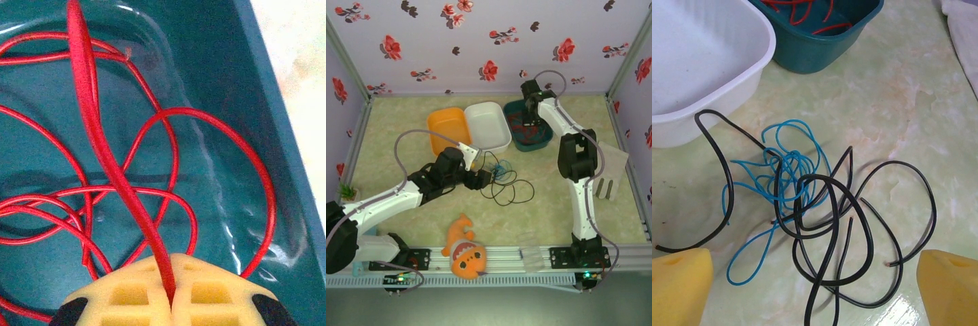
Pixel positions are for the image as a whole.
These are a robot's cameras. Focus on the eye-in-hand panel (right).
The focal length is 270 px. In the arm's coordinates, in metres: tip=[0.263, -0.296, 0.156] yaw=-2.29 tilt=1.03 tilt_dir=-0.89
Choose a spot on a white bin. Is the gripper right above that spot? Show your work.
White bin: pixel (662, 61)
Going straight down, the gripper lands at: (766, 278)
Gap right in the picture ≈ -0.127 m
Gap up in the picture ≈ 0.197 m
Picture right, in the arm's axes = (cos(yaw), sin(yaw)) = (cos(-2.29), sin(-2.29)) = (-0.659, -0.752)
Picture up, in the arm's axes = (-sin(yaw), cos(yaw)) = (0.752, -0.659)
Move = gap right * picture right + gap up * picture up = -0.127 * (-0.659, -0.752) + 0.197 * (0.752, -0.659) = (0.232, -0.034) m
Goal = tip + move = (0.263, -0.296) + (0.232, -0.034) = (0.495, -0.330) m
Distance to move = sqrt(0.232^2 + (-0.034)^2) = 0.234 m
Lined up (within 0.02 m)? 0.234 >= 0.02, so no
